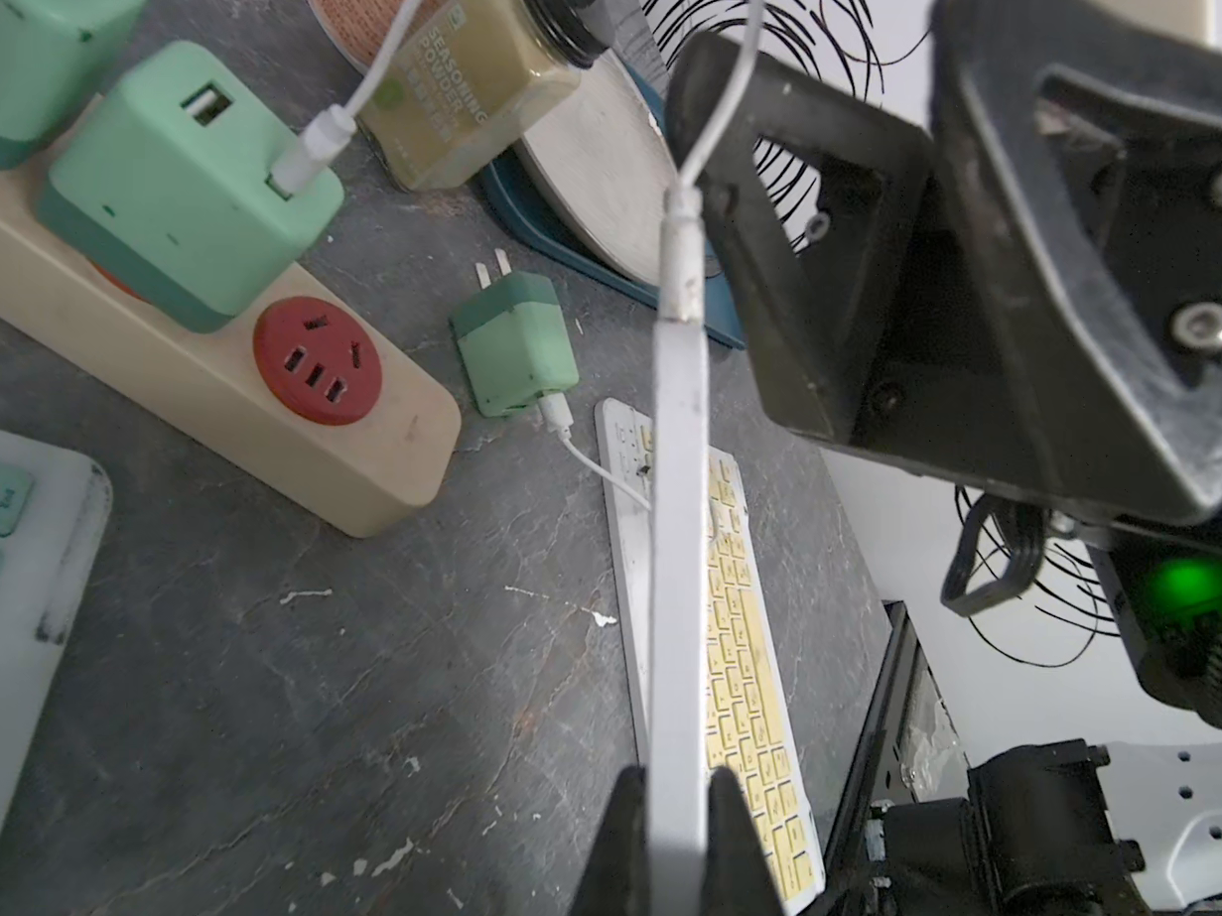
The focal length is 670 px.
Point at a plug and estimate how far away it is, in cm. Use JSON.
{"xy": [159, 199], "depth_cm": 13.5}
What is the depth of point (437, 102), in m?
0.261
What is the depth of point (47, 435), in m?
0.156
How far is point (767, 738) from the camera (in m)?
0.371
